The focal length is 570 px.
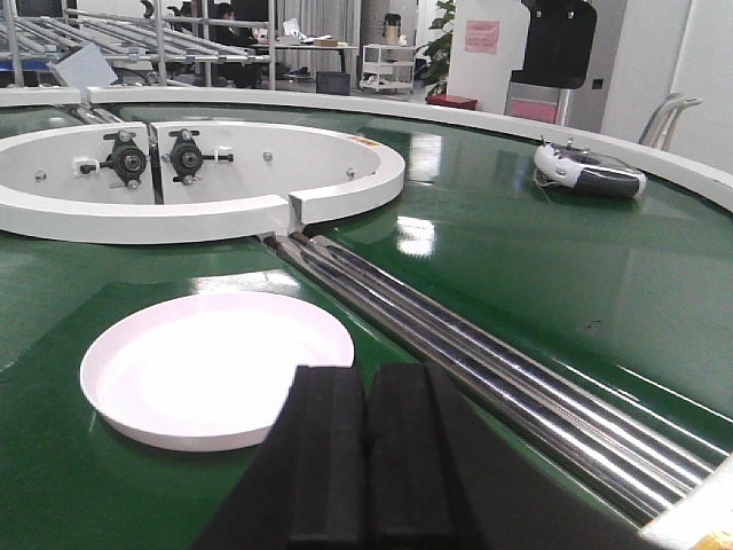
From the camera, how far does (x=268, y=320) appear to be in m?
0.467

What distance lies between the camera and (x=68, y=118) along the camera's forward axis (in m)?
1.273

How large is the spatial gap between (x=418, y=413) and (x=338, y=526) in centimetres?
3.0

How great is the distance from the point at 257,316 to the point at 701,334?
38.9 cm

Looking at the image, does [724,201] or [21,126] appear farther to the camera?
[21,126]

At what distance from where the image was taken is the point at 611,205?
86.5cm

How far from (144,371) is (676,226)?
0.710m

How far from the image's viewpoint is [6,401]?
370mm

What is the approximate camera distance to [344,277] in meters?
0.572

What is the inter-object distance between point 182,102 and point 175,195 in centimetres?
56.3

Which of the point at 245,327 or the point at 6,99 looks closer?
the point at 245,327

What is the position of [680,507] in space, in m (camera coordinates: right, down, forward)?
(0.153, 0.123, 0.277)

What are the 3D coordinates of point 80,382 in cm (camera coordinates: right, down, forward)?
(-17.8, 7.9, 35.6)

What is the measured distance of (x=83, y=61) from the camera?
1.798 meters

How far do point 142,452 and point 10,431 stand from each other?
0.274ft

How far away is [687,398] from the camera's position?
414 millimetres

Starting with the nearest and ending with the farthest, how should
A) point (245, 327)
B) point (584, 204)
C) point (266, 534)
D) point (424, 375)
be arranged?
point (266, 534) < point (424, 375) < point (245, 327) < point (584, 204)

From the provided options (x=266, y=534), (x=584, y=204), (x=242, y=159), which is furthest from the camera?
(x=242, y=159)

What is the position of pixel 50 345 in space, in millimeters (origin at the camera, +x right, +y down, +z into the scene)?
(-239, 68, 432)

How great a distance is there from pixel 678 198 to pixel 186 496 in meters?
0.883

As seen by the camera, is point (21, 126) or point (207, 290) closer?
point (207, 290)

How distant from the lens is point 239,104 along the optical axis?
5.302 ft

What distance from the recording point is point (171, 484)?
1.036 ft
